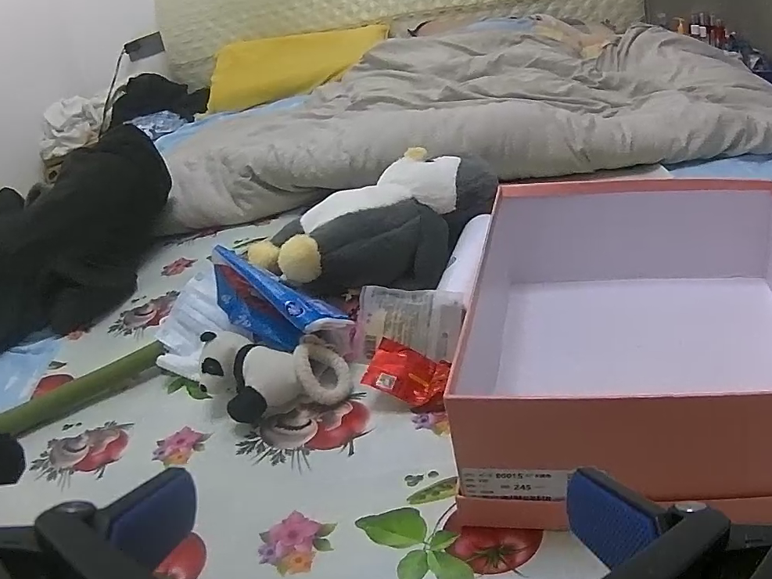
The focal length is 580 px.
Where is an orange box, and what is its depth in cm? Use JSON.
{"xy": [679, 339], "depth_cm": 50.8}
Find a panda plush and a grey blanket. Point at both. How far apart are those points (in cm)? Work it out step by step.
Panda plush: pixel (266, 381), depth ≈ 52.7 cm
Grey blanket: pixel (558, 134), depth ≈ 82.6 cm
Offset in the image plane ≈ 51.7 cm
Depth offset = 82.6 − 52.7 = 29.9 cm
Straight-line distance = √(offset in the image plane² + depth offset²) = √(51.7² + 29.9²) = 59.7 cm
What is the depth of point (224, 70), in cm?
188.6
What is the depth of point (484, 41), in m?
1.204
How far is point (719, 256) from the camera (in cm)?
55.6
